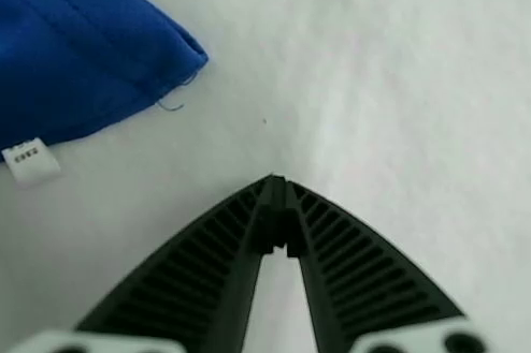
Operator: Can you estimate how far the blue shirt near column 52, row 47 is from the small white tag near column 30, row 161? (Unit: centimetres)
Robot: Roughly 4.8 centimetres
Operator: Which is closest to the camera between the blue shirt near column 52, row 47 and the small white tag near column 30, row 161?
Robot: The blue shirt
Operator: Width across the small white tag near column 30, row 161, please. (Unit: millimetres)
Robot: Roughly 14 millimetres
